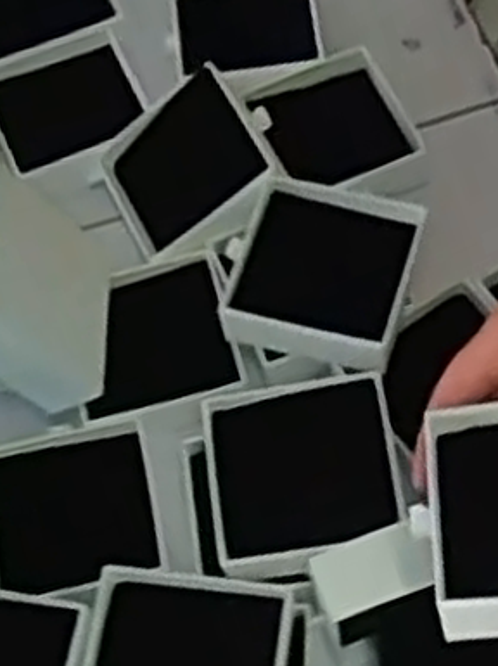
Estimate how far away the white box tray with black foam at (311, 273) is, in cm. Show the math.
Opposite edges: (344, 190), (298, 357)
True span: about 9.1 cm
Span in pixels = sqrt((344 - 298)^2 + (357 - 190)^2) = 173 px
Focal length: about 1220 px
Distance = focal length * true span / span in pixels = 1220 * 9.1 / 173 = 64.2 cm
